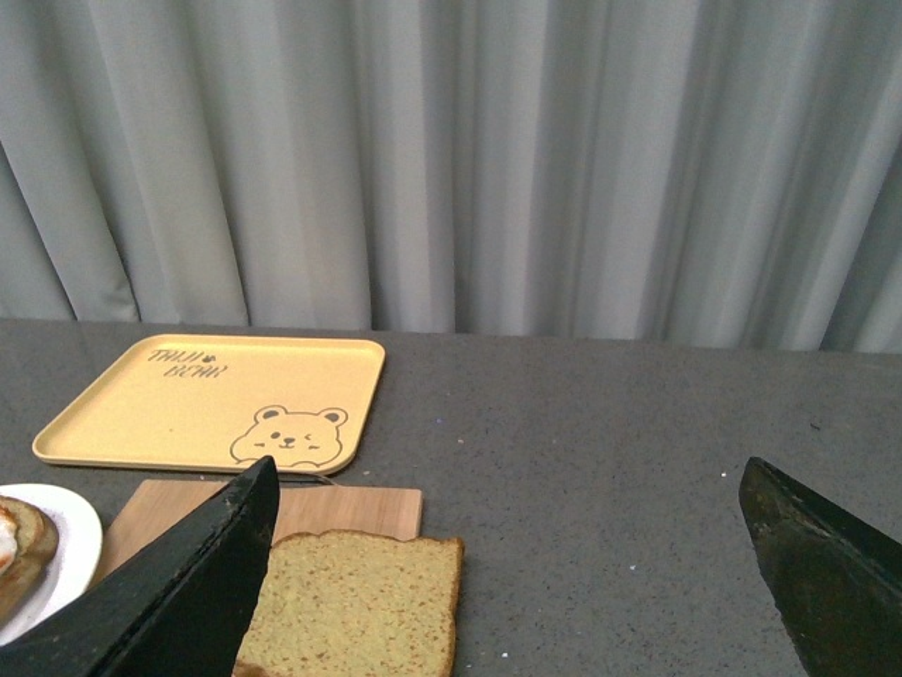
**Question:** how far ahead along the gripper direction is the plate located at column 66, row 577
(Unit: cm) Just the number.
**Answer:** 18.1

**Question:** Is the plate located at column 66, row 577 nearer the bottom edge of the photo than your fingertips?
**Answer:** yes

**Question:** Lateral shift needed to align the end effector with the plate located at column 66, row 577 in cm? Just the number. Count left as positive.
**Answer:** 28.1

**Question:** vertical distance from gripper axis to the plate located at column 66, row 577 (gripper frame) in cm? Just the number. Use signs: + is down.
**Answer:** 26.9

